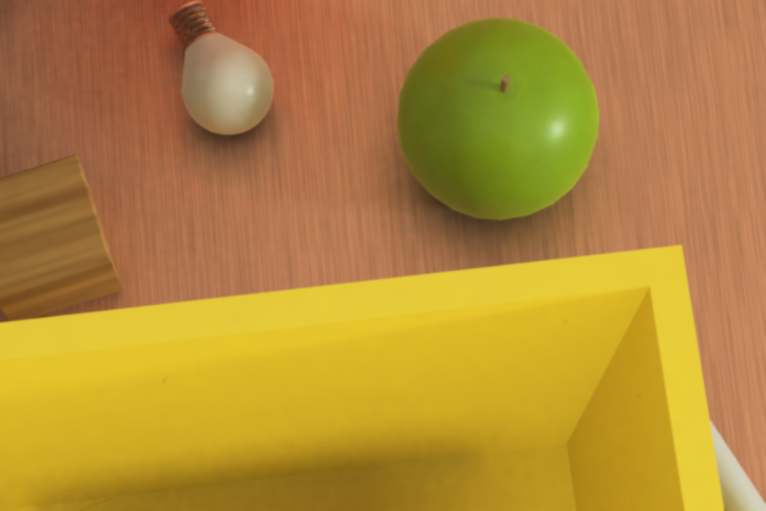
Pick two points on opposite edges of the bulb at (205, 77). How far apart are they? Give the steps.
Actual span ≈ 2.7 cm
Edges: (183, 101), (237, 43)
Apparent span = sqrt((237 - 183)^2 + (101 - 43)^2) = 79 px
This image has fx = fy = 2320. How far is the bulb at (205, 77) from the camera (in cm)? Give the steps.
Depth = focal length * actual span / apparent span = 2320 * 2.7 / 79 = 79.3 cm
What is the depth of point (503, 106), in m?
0.744
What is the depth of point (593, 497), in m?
0.722
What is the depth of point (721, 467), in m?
0.765
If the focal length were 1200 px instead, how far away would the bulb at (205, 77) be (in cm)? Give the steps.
Depth = focal length * actual span / apparent span = 1200 * 2.7 / 79 = 41.0 cm
